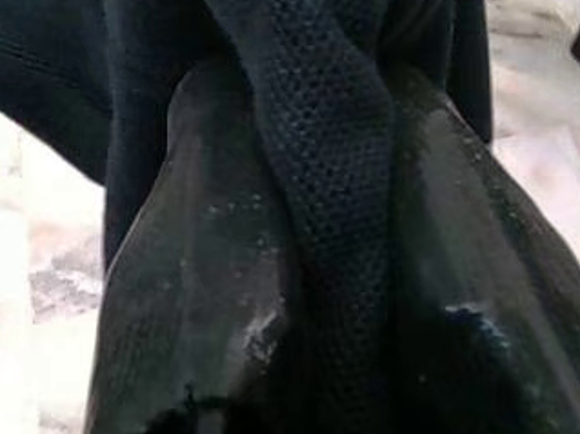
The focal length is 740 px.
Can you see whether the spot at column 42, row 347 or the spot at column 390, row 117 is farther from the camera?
spot at column 42, row 347
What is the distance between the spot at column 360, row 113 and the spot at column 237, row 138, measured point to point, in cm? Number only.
1.1
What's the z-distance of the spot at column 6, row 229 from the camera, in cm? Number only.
101.1
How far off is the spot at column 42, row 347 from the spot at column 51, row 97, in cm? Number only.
84.6
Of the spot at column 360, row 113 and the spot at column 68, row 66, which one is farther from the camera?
spot at column 68, row 66
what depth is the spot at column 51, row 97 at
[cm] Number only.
13.3
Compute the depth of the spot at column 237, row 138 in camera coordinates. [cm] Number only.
6.5
